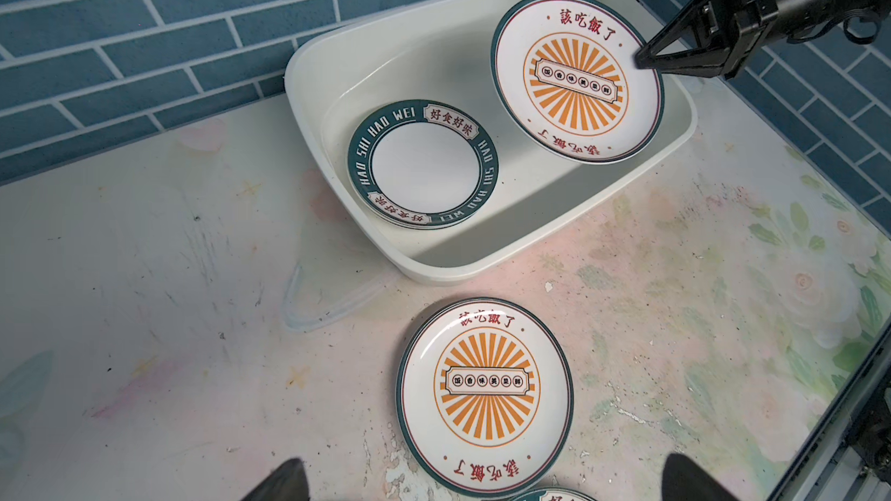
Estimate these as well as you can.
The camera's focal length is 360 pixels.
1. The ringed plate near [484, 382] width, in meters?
Measured across, the ringed plate near [484, 382] comes to 0.177 meters.
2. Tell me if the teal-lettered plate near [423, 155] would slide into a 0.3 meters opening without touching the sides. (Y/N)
Y.
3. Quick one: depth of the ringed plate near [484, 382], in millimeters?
The camera sees the ringed plate near [484, 382] at a depth of 377 millimeters.
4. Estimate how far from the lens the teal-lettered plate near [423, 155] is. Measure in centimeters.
The teal-lettered plate near [423, 155] has a depth from the camera of 45.8 centimeters.
